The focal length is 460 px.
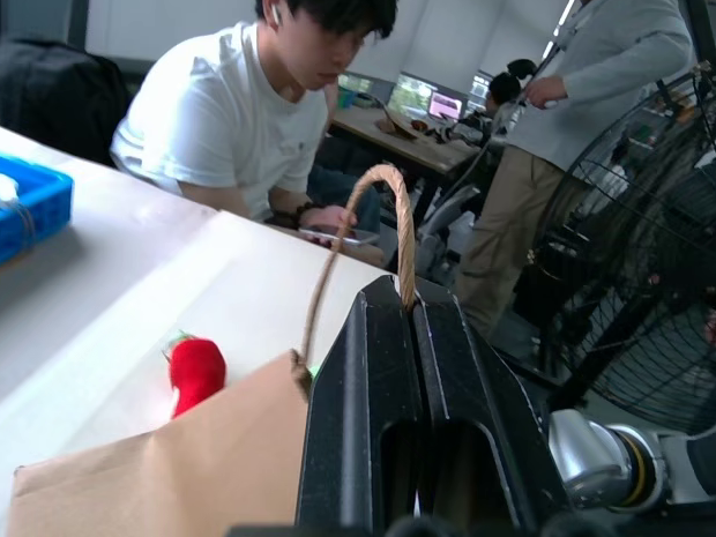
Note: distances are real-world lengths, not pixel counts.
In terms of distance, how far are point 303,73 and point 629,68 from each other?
0.859 metres

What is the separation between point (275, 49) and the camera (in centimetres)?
78.8

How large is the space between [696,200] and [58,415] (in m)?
0.768

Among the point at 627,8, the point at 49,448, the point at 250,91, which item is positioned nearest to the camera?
the point at 49,448

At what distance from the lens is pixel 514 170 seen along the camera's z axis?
4.649 ft

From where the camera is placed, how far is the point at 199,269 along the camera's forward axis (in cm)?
52.7

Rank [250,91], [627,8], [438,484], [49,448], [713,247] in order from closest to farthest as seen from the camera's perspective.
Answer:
[438,484] → [49,448] → [713,247] → [250,91] → [627,8]

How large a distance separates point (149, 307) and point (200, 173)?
0.395 metres

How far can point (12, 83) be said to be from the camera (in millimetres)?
758

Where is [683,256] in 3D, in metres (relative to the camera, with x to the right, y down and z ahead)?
(0.484, -0.017, 0.665)

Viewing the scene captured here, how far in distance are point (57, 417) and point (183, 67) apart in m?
0.621

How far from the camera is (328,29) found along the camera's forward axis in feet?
2.300

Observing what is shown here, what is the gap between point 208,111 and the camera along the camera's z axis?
2.483 ft

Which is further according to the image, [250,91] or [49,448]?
[250,91]

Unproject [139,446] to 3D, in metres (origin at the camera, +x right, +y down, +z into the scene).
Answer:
(-0.136, 0.111, 0.280)

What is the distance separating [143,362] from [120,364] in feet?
0.058

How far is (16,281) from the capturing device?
409 mm

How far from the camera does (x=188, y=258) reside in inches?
21.32

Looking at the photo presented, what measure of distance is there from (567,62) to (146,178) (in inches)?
45.98

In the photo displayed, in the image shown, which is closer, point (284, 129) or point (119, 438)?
point (119, 438)

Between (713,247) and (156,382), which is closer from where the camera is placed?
(156,382)

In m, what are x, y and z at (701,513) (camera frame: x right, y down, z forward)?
(0.253, 0.181, 0.329)

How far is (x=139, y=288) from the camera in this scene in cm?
46.2
